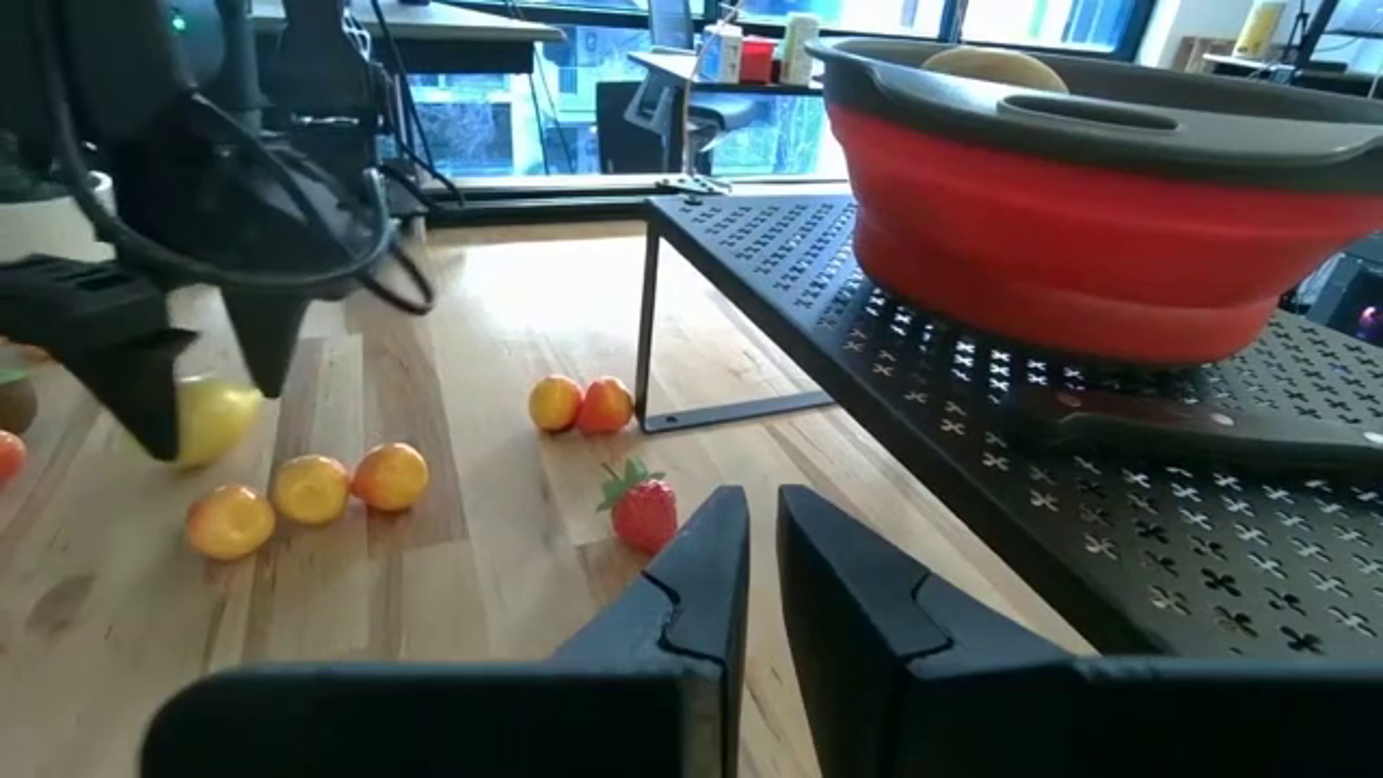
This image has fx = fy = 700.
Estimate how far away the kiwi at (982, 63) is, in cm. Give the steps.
Physical size ≈ 4.6 cm
Edges: (934, 55), (1060, 76)
Size in pixels = √((1060 − 934)² + (76 − 55)²) = 128 px
Depth = focal length × physical size / size in pixels = 700 × 4.6 / 128 = 25.2 cm
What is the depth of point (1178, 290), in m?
0.184
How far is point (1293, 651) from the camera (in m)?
0.124
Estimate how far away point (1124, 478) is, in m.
0.167
